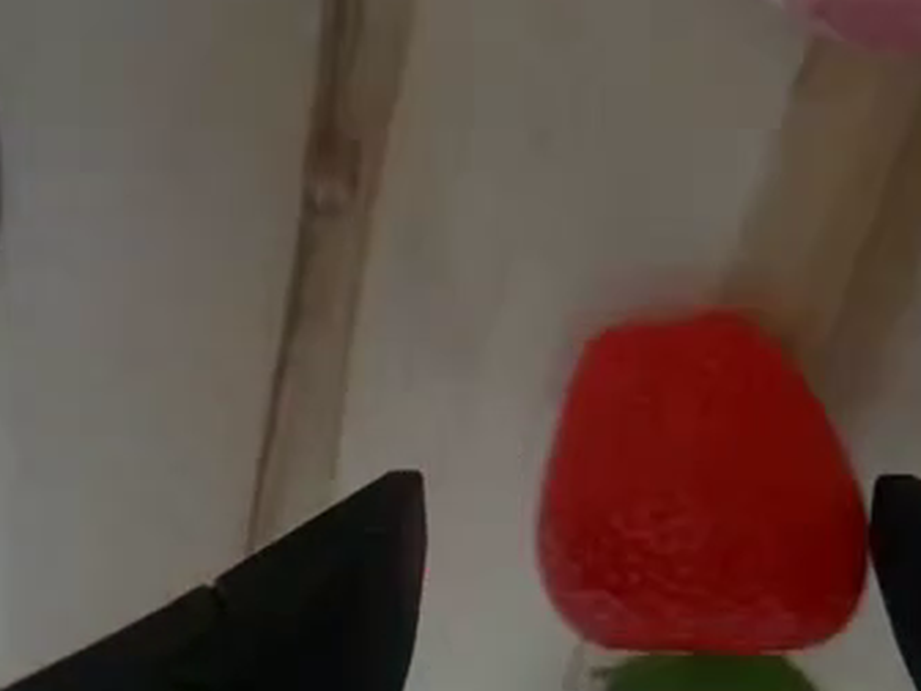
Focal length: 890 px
(1) Depth reading at the red toy strawberry located at (700, 483)?
Solution: 0.10 meters
(2) What lateral and vertical jog brings the TCP onto the line toward the red toy strawberry located at (700, 483)?
Solution: 0.00 meters right, 0.01 meters up
